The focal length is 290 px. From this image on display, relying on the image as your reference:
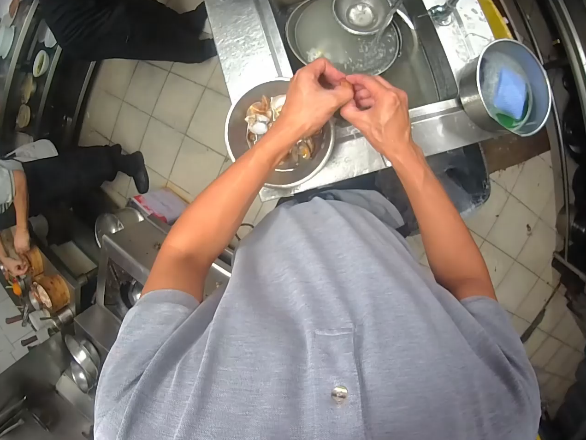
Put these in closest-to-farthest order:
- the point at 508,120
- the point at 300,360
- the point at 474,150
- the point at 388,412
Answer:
the point at 388,412 < the point at 300,360 < the point at 508,120 < the point at 474,150

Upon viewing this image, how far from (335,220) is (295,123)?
145mm

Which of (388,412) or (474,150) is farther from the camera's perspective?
(474,150)

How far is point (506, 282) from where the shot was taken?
1385 millimetres

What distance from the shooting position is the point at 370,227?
0.39m

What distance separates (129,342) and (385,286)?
0.26 m

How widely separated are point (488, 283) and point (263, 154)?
1.238ft

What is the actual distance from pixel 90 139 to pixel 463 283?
2.43 meters

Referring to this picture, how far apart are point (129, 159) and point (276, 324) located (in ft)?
5.88

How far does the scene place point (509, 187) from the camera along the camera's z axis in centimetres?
124.0

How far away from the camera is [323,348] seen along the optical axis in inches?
8.38

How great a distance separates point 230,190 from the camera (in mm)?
371

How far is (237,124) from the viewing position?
549mm

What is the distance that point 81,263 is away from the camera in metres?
1.25

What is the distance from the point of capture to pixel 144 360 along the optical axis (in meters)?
0.21

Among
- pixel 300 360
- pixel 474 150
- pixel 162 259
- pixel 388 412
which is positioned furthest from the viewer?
pixel 474 150

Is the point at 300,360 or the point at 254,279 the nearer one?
the point at 300,360

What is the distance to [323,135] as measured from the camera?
542 millimetres

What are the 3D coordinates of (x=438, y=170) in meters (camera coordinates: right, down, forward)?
(0.552, -0.179, 0.967)

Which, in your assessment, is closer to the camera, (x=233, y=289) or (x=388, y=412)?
(x=388, y=412)

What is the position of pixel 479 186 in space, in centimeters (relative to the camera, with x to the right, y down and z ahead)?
(69.1, -11.1, 88.0)

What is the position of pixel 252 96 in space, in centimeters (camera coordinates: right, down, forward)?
(-8.5, -25.0, 53.7)

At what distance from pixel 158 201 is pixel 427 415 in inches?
61.23
